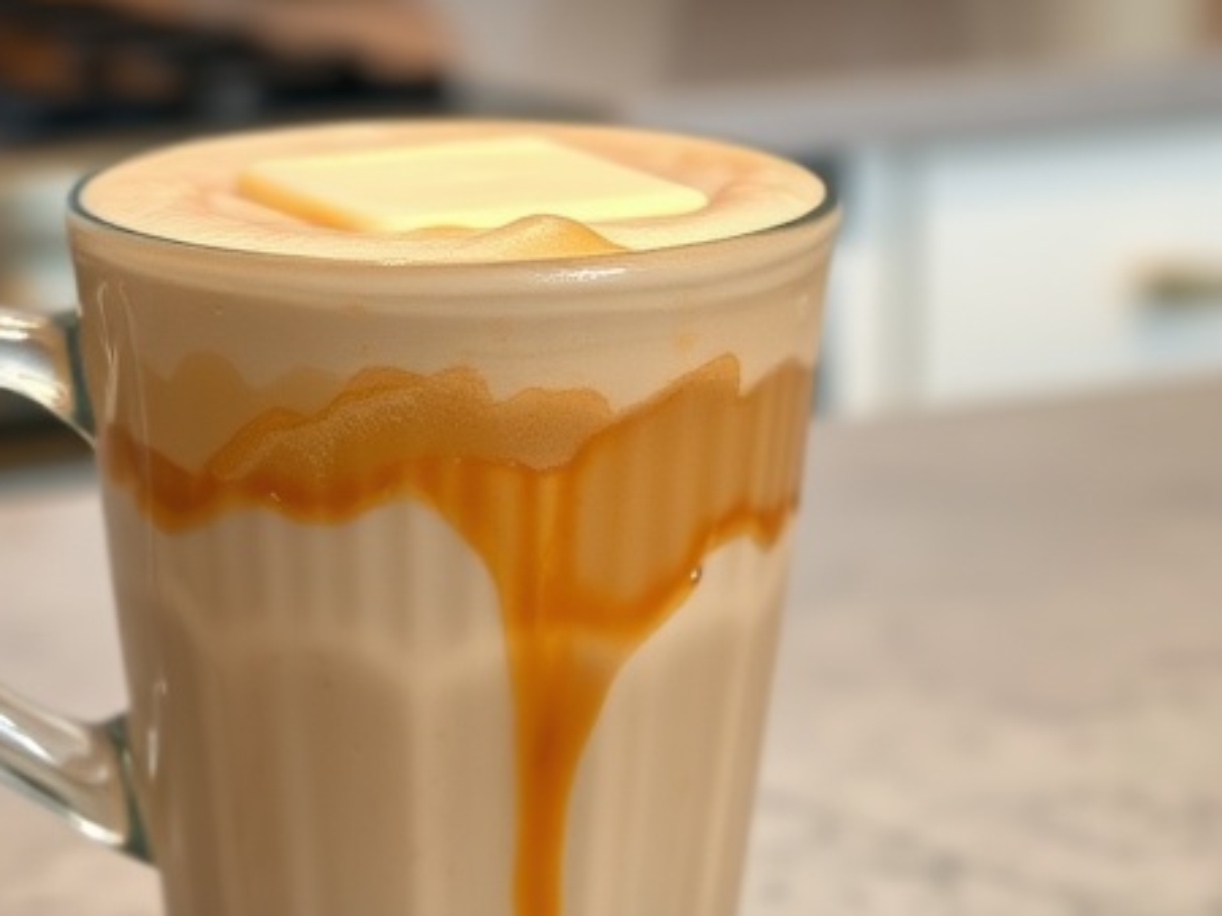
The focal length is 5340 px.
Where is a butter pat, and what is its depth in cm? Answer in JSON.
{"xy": [459, 188], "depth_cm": 61.4}
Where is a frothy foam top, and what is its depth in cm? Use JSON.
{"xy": [475, 172], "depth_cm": 61.9}
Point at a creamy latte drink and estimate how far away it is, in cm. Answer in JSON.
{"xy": [405, 602], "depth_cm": 59.8}
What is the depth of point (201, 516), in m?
0.60
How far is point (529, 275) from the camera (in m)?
0.59
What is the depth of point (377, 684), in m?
0.60
